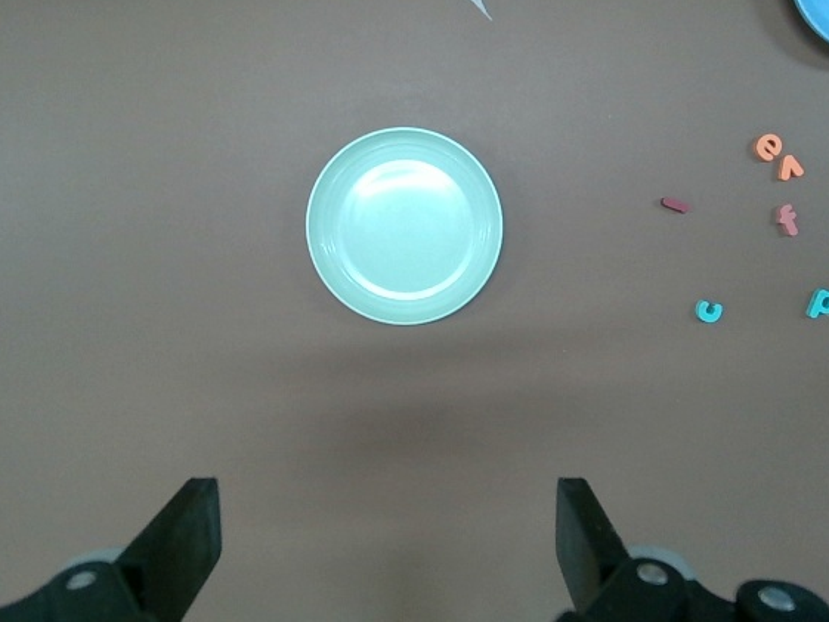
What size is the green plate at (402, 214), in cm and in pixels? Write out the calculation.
Actual size ≈ 19.8 cm
Opposite edges: (404, 127), (404, 324)
Apparent size = 324 − 127 = 197 px
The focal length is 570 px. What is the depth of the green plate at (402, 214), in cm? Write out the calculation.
Distance from the camera = focal length × actual size ÷ apparent size = 570 × 19.8 ÷ 197 = 57.3 cm
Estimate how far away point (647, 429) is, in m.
0.617
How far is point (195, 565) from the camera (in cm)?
13.5
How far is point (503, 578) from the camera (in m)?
0.636
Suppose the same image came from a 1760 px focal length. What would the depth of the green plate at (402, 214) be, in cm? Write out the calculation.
Distance from the camera = focal length × actual size ÷ apparent size = 1760 × 19.8 ÷ 197 = 176.9 cm
